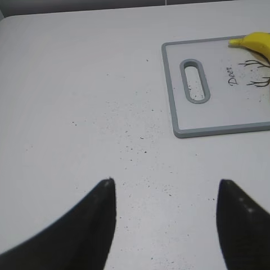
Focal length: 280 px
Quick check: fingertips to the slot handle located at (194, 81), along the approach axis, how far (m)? ~0.374 m
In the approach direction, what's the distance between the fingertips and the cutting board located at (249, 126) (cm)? ~28.2 cm
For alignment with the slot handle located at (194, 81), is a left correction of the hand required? no
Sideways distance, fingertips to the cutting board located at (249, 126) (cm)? right: 12.7 cm
